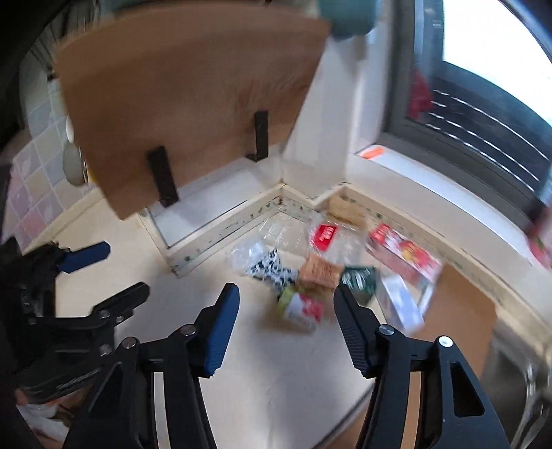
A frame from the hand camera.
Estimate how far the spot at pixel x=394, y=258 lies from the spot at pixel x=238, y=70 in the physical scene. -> 13.7 in
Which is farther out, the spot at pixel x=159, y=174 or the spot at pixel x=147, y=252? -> The spot at pixel x=147, y=252
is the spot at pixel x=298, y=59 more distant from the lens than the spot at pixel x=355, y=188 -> No
